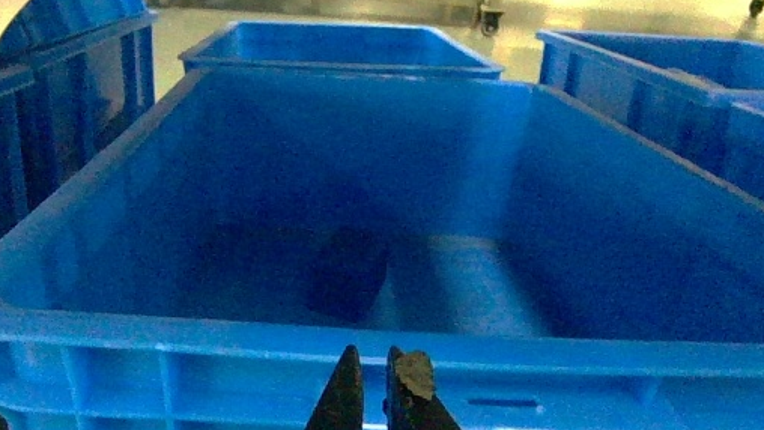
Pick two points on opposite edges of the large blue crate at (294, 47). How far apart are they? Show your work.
True size ≈ 31.8 cm
Opposite edges: (196, 45), (477, 52)
Size in pixels = √((477 − 196)² + (52 − 45)²) = 281 px
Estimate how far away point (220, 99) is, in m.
0.545
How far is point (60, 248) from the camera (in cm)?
22.0
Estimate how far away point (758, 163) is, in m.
0.489
